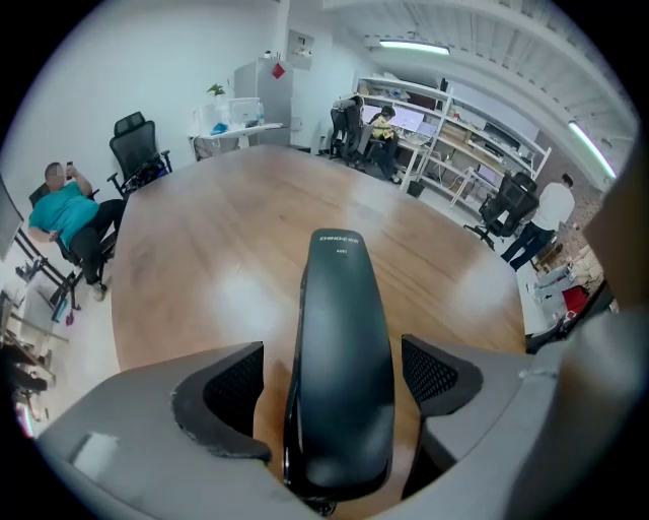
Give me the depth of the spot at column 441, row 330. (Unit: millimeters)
125 millimeters
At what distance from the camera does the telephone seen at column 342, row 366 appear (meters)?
0.073 meters
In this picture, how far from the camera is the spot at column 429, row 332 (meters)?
0.123 meters
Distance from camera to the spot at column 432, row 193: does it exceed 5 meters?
no
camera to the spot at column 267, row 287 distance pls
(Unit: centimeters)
13.2 centimeters
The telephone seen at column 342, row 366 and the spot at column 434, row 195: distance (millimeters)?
2979 millimeters
